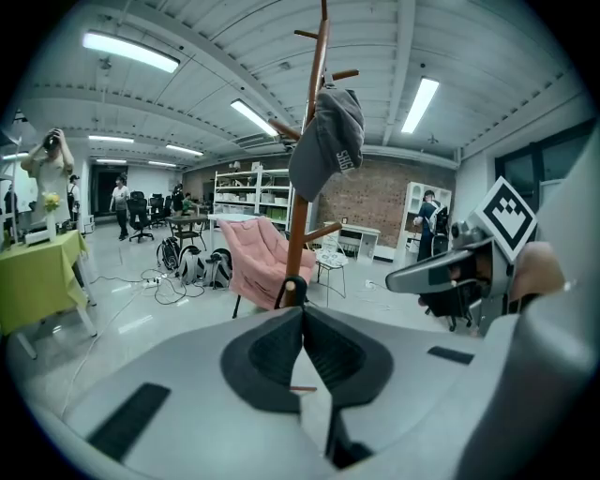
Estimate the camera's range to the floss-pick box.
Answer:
I can't answer that: there isn't a floss-pick box in the photo.
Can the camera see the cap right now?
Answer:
Yes
